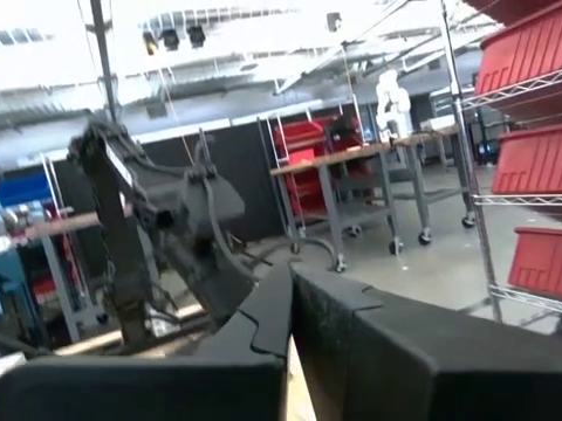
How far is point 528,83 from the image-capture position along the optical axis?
1121 millimetres

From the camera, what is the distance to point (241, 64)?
458.2 centimetres

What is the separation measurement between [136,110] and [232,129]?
1.266 m

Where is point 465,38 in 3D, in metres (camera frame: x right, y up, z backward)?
(1.663, 1.567, -3.570)

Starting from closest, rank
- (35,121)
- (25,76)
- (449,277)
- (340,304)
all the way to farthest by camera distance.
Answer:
(340,304)
(449,277)
(25,76)
(35,121)

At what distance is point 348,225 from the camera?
3.495 m

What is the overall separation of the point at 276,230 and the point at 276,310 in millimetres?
4268

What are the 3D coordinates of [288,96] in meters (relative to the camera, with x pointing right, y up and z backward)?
(0.088, 1.480, -4.956)

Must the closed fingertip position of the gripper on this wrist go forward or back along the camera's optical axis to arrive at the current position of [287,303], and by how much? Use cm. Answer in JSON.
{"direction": "back", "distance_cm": 3.0}

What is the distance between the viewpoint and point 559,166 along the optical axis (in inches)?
45.69

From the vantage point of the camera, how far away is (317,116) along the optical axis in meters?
4.886

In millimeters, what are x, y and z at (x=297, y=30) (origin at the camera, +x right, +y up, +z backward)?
(180, 1997, -4245)

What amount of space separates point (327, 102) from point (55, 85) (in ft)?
10.709

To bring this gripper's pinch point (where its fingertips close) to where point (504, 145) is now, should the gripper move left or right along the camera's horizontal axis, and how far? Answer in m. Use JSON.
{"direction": "right", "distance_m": 0.760}

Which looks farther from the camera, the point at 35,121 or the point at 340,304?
the point at 35,121

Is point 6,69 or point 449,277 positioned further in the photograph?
point 6,69

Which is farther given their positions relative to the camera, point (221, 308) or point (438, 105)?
point (438, 105)

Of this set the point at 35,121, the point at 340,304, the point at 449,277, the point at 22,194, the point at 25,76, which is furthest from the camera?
the point at 35,121

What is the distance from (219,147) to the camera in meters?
4.273

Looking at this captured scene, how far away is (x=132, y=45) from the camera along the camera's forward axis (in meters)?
3.681

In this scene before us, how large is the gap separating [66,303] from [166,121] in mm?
2768

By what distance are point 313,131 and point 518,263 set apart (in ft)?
9.661

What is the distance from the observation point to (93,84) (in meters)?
4.195

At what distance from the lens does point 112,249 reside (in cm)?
64.9

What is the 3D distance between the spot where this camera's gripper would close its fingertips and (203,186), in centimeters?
30.2

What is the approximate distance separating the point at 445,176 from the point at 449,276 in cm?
216.5

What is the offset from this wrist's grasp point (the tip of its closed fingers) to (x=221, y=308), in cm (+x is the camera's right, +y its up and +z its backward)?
(-6.5, -8.4, -28.7)
